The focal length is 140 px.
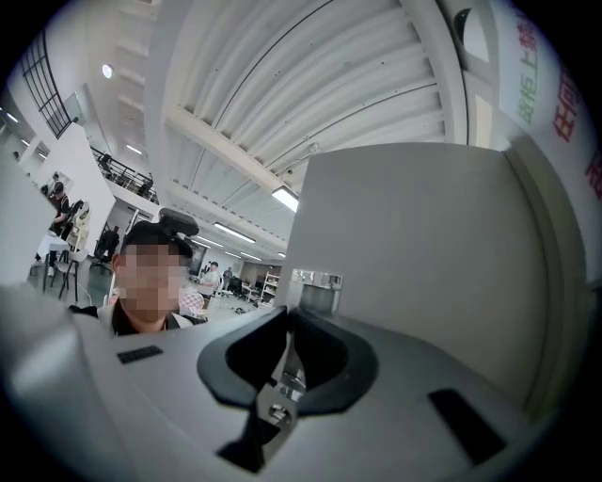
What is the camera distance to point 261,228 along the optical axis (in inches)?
147.96

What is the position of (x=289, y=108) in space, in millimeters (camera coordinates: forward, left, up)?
(909, 47, 1055)

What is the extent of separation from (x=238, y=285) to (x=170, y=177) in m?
4.290

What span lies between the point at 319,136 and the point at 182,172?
2.428 meters

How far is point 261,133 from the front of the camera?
1.178m

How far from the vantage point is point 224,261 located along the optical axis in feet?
16.351

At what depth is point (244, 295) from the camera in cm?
547.3

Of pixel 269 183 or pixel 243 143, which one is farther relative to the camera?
pixel 269 183

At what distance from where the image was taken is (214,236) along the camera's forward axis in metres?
4.168

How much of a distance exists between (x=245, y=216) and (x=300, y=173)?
209.6 centimetres

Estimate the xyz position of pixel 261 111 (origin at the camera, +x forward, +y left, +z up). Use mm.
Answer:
(960, 284, 1096)

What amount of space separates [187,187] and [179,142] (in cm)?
136.8

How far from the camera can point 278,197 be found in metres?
1.522

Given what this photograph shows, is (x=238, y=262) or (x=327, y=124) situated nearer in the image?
(x=327, y=124)

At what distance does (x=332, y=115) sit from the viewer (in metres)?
0.890

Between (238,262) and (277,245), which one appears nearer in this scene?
(277,245)

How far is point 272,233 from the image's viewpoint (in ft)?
13.069
